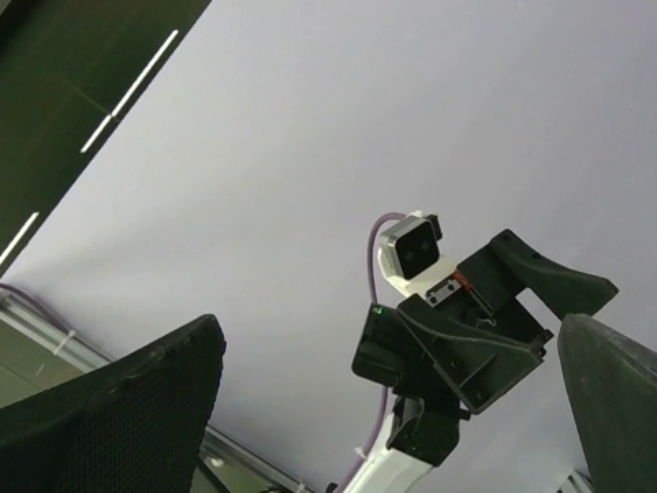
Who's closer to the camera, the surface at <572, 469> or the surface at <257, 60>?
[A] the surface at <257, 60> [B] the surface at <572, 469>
A
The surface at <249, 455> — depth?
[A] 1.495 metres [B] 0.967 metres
B
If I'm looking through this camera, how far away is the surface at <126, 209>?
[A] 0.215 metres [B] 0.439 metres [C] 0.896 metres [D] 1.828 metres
C
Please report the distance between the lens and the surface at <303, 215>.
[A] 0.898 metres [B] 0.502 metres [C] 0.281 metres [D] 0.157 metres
A
